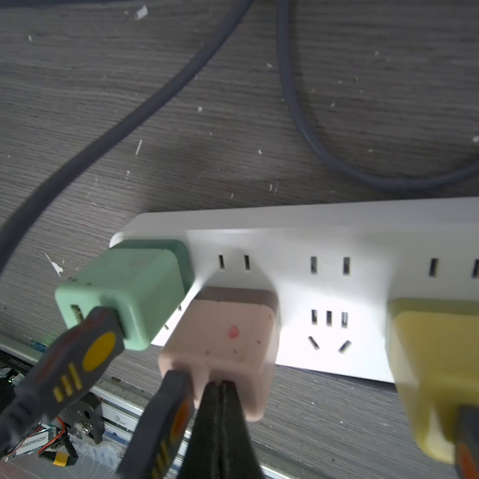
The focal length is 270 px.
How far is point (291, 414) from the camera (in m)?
0.195
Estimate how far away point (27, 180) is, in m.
0.186
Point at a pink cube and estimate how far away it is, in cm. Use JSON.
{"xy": [226, 339], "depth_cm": 10.6}
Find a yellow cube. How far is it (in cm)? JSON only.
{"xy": [477, 364], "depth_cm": 8.0}
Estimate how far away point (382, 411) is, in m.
0.168
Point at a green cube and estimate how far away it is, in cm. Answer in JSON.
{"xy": [124, 291], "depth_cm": 10.6}
